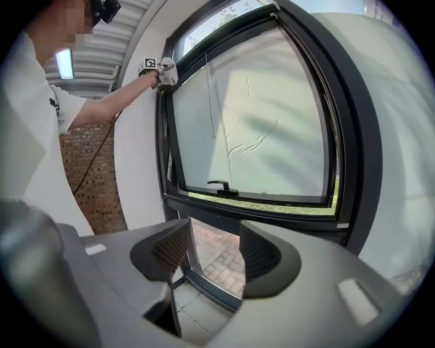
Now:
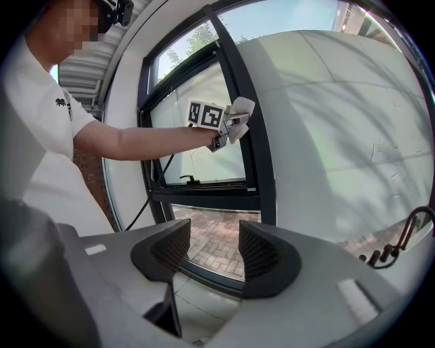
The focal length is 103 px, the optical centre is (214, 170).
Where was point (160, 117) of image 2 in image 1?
[187, 99]
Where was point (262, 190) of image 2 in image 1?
[356, 232]
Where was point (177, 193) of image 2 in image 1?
[203, 205]
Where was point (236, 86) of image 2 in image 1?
[324, 52]
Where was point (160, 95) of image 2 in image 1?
[186, 69]
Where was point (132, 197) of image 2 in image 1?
[142, 198]
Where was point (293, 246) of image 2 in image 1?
on the gripper
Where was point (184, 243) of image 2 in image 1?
on the gripper
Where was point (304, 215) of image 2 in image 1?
out of view
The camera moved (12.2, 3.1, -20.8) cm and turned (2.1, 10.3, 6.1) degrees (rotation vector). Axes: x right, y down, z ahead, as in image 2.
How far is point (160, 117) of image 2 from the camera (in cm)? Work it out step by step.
Match in image 1: (187, 99)
Lens distortion: too large to triangulate
Depth ≈ 75.2 cm
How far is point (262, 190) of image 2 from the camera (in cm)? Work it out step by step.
Match in image 1: (356, 232)
Lens distortion: too large to triangulate
Depth ≈ 34.0 cm
